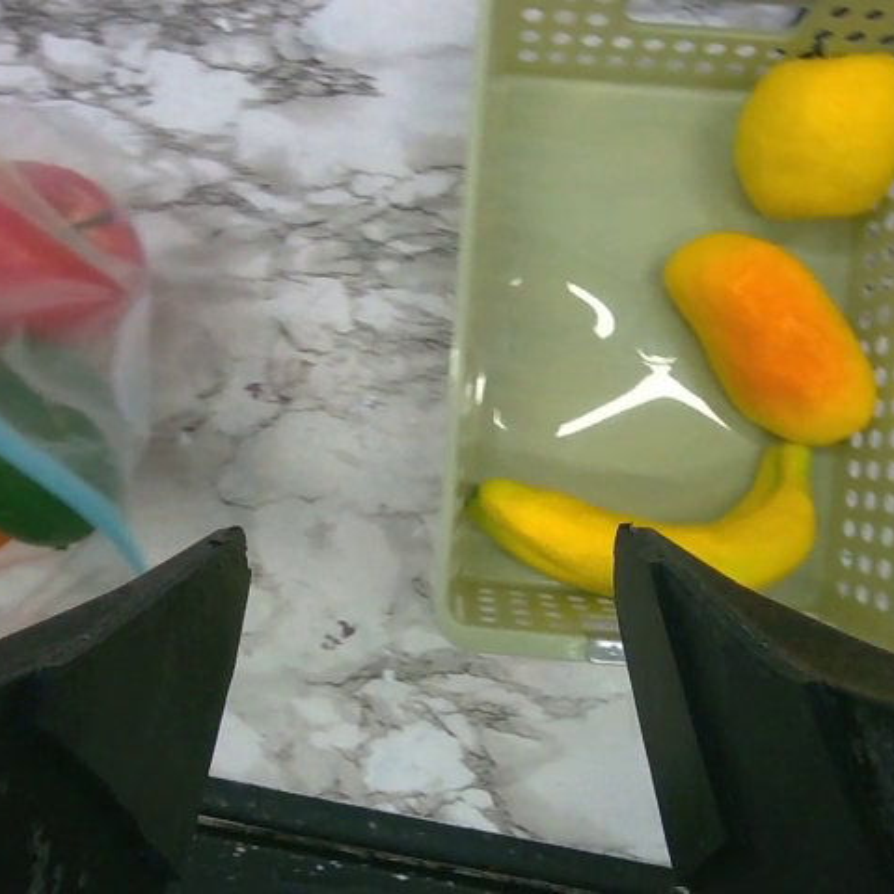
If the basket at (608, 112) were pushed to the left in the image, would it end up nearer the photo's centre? yes
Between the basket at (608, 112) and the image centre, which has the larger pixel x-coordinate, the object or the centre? the object
